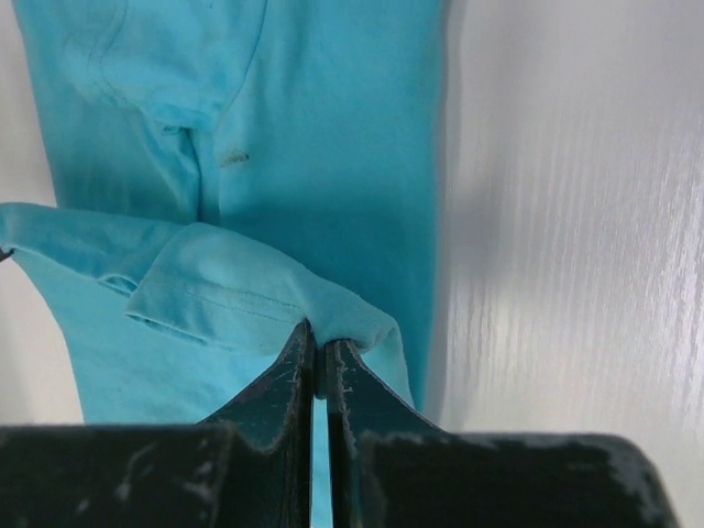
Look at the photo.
Length of the straight line joining the spot at (326, 47) and the spot at (233, 216) (cm)? Just the number. -> 7.8
closer one? the spot at (374, 309) / the spot at (347, 278) -> spot at (374, 309)
What's the z-distance of the spot at (97, 240) from the camera (cm)? Just the number. -> 19.6
